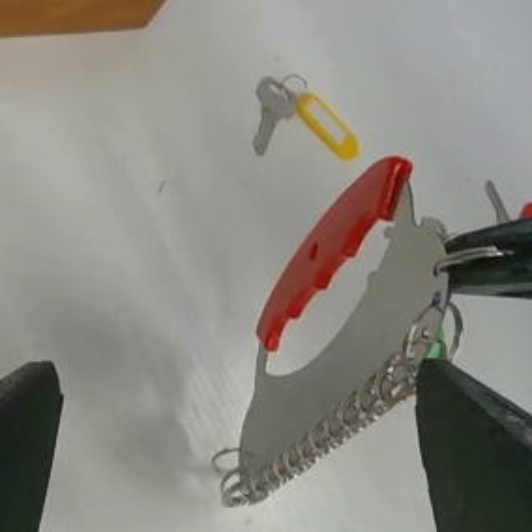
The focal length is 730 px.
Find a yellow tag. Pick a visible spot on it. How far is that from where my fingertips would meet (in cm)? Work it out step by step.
Where the fingertips would meet: at (234, 376), depth: about 14.9 cm
Yellow tag: at (315, 113), depth: about 42.5 cm
Forward = object depth - fingertip depth = 42.5 - 14.9 = 27.6 cm
Right of the fingertips: about 4.3 cm
Down from the fingertips: about -11.7 cm
Distance = sqrt(forward^2 + right^2 + down^2) = sqrt(27.6^2 + 4.3^2 + (-11.7)^2) = 30.3 cm
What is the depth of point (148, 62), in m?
0.37
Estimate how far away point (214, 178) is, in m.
0.37
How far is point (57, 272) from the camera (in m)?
0.31
